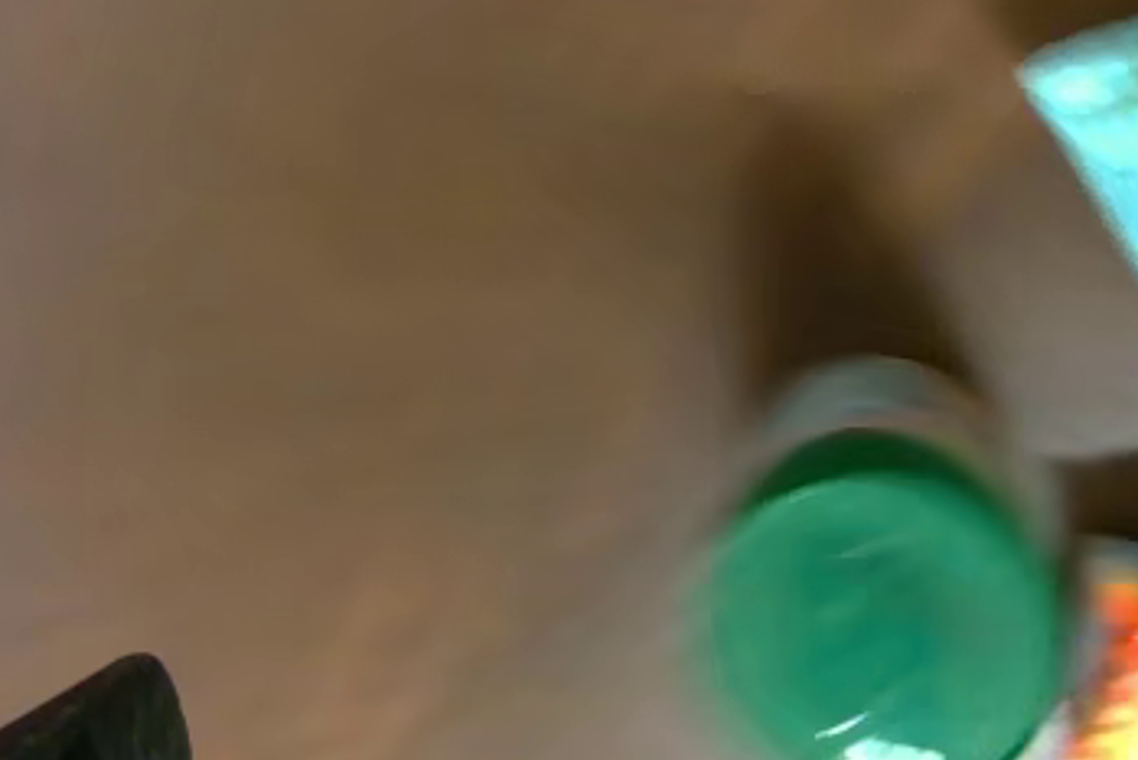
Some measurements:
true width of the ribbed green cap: 65 mm
